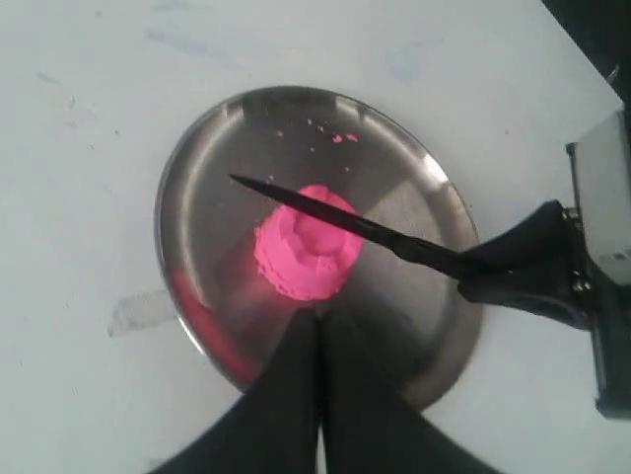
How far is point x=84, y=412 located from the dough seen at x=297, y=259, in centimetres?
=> 14.4
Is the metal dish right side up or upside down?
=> Right side up
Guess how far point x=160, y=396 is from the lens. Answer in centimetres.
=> 28.1
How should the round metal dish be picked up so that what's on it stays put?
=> Grip it by the rim and keep it level.
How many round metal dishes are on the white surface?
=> There is one round metal dish.
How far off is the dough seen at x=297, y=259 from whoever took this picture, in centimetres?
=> 30.8
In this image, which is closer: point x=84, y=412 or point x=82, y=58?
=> point x=84, y=412
